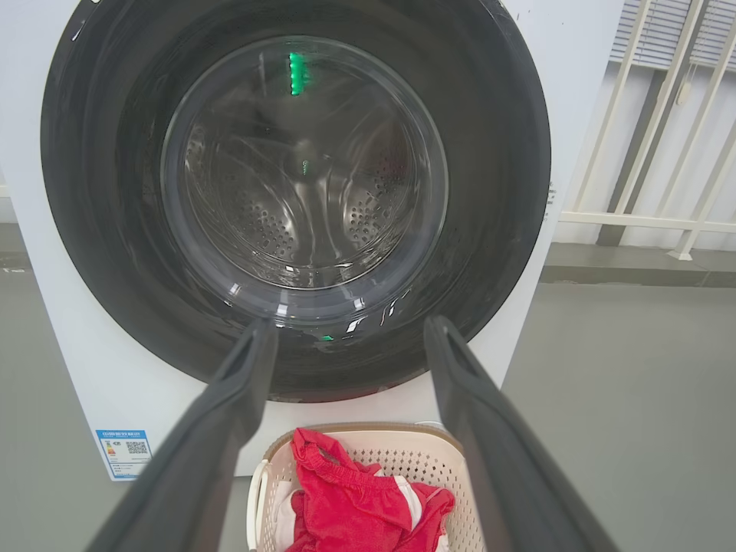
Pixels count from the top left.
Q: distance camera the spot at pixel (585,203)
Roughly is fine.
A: Around 1.48 m.
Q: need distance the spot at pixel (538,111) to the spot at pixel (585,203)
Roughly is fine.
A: Around 1.33 m.
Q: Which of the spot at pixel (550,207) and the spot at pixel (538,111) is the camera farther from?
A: The spot at pixel (550,207).
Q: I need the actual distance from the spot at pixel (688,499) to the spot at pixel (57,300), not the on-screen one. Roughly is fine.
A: Around 1.10 m.
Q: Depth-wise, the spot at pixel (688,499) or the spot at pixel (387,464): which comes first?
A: The spot at pixel (387,464).
